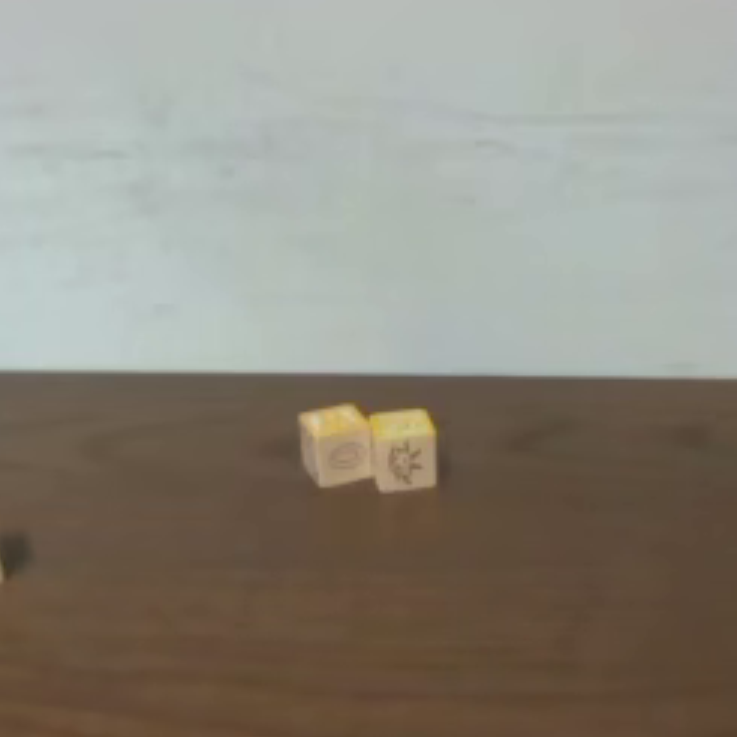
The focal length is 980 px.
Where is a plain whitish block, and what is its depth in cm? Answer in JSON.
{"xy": [338, 449], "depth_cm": 47.9}
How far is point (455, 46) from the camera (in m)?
0.51
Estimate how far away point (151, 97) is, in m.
0.54
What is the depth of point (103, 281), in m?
0.59
